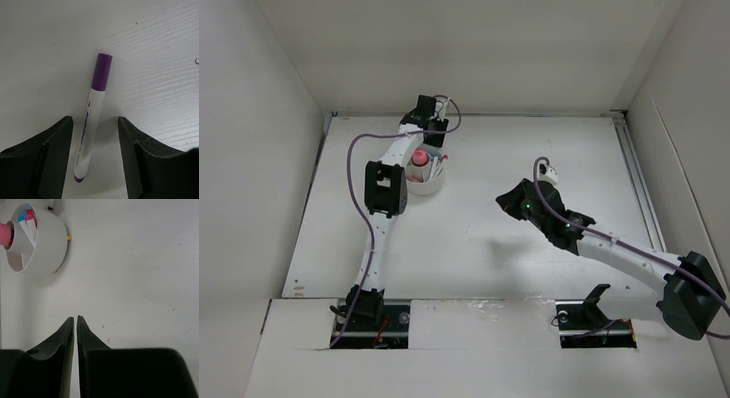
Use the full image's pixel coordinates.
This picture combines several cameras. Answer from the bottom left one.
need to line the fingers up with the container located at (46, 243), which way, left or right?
left
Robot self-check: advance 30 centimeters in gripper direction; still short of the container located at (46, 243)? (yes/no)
no
